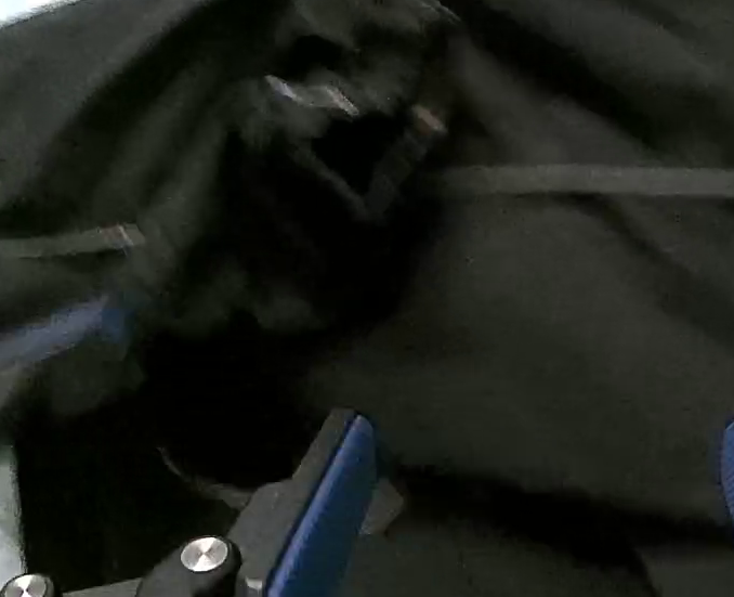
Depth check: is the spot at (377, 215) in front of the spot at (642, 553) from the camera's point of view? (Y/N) N
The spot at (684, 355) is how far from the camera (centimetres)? 15.7 cm
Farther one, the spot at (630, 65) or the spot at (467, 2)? the spot at (467, 2)
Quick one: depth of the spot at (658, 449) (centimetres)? 15.5 cm
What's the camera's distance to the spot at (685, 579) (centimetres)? 15.3 cm
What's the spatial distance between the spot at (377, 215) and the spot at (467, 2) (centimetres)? 7.1 cm
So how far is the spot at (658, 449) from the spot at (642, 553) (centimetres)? 3.2 cm
